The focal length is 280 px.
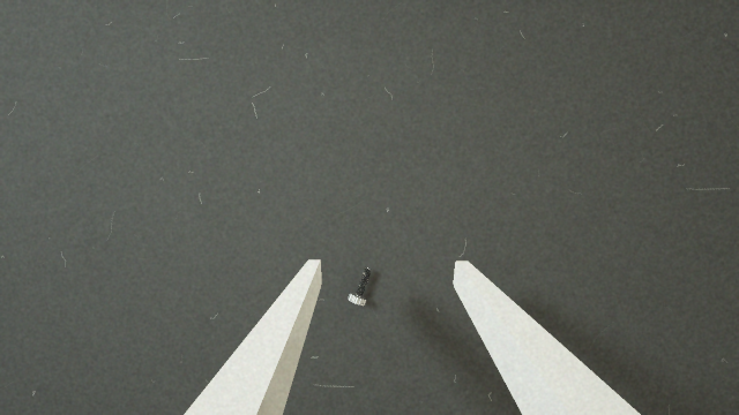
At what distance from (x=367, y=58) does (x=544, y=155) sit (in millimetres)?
147

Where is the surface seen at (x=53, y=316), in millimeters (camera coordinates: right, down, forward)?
(-224, 77, 196)

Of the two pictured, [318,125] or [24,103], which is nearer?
[318,125]

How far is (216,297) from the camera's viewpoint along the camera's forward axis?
0.621ft

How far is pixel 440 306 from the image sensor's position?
17.7 centimetres

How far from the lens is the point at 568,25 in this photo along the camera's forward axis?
0.207 meters

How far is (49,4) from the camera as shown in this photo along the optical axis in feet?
0.823

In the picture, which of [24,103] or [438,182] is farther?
[24,103]

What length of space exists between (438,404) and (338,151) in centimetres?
17.5

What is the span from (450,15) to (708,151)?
0.650ft

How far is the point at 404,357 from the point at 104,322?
0.681 ft

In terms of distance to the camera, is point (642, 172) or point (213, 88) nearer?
point (642, 172)

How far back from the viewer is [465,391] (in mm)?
167

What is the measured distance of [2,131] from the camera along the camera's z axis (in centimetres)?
22.9

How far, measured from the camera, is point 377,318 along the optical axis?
17.9 centimetres

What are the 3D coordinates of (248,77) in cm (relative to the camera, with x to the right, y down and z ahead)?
(-9.6, -10.3, 22.0)

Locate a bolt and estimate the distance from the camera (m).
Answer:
(360, 289), 0.176 m

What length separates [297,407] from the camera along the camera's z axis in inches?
6.80
